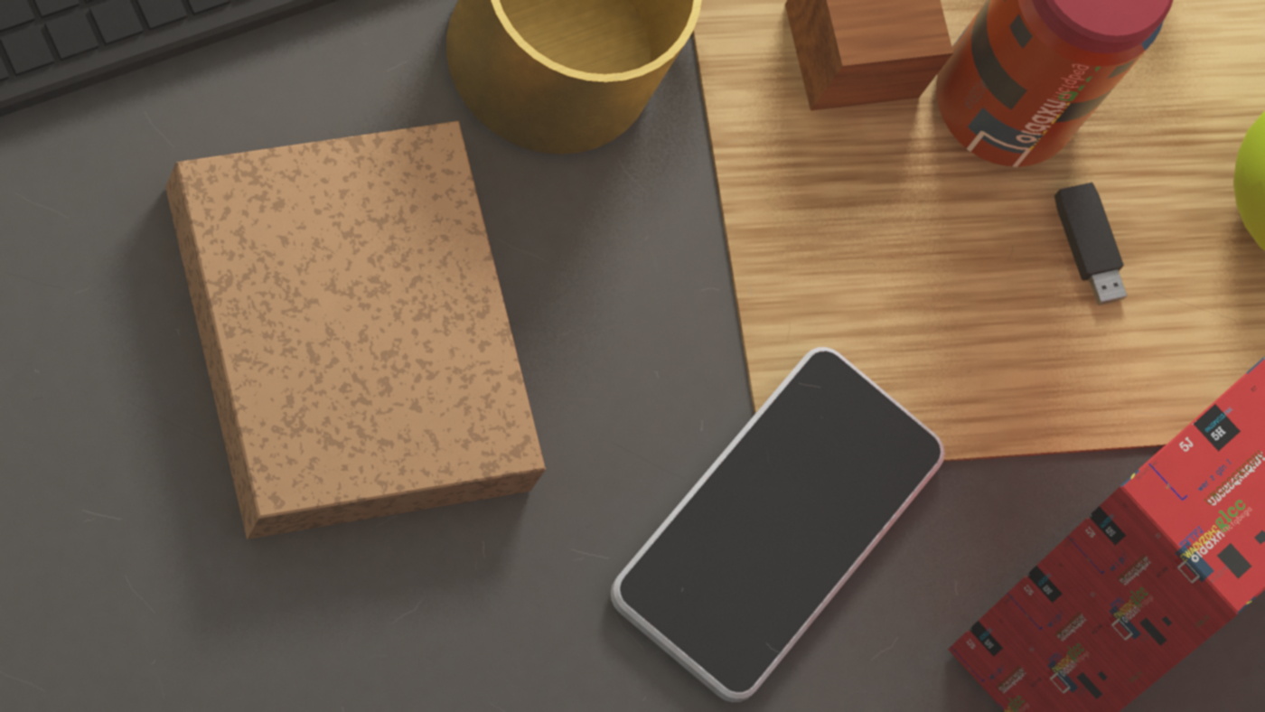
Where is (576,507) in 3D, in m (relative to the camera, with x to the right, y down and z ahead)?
(-0.022, 0.059, 1.948)

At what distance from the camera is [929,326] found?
200.7 centimetres

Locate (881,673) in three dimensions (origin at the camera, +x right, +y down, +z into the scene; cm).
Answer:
(9.7, 12.4, 195.5)

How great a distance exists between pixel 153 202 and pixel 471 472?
16.7 centimetres

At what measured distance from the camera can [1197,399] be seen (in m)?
2.025

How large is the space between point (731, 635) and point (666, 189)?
19.0 cm

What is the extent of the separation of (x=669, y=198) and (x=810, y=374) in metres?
0.093

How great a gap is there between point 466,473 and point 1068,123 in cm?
28.7

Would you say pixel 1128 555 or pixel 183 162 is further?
pixel 183 162

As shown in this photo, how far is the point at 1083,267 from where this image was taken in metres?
2.025

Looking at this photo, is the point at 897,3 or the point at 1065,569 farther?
the point at 897,3

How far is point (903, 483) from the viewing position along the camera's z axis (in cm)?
197.2

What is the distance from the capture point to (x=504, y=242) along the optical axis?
1.978 metres

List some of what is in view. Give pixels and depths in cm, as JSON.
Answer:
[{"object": "phone", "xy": [777, 524], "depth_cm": 195.4}]

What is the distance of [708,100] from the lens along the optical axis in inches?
79.44

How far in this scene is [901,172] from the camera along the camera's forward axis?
202.8cm

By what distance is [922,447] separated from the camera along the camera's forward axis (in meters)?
1.980
